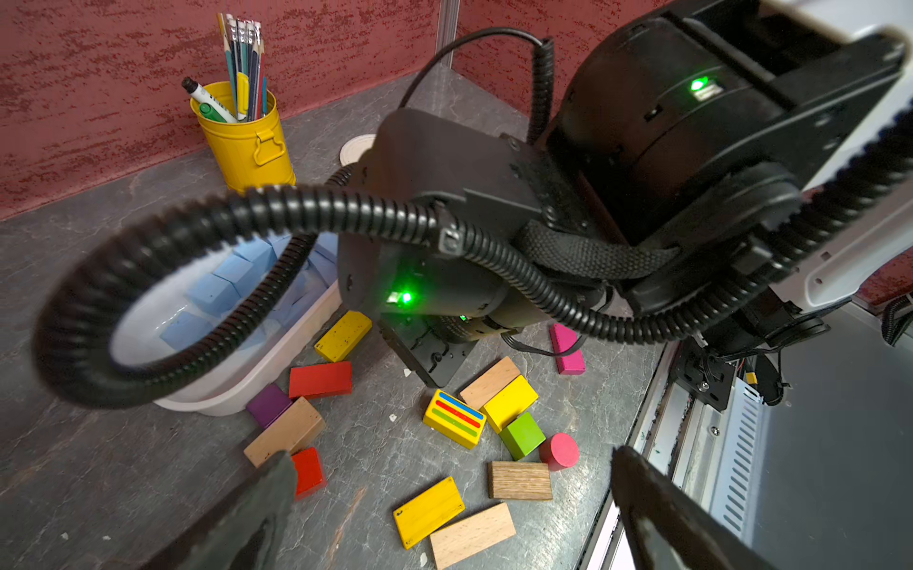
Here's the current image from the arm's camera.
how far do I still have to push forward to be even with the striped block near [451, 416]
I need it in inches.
6.5 in
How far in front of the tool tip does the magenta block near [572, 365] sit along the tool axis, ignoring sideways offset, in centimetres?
24.3 cm
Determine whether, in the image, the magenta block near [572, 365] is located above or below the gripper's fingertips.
above
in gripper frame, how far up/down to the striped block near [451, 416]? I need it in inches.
down: 6.6 in
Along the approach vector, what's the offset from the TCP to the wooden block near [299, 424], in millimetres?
144 mm
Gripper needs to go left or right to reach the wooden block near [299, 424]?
left
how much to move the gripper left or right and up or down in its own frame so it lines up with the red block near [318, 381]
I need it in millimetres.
left: 138 mm, down: 146 mm
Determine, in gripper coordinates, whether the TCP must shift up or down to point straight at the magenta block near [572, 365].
down
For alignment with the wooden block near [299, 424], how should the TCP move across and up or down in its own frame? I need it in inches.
left: 5.5 in, down: 6.0 in
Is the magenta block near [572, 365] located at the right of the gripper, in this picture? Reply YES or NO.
YES
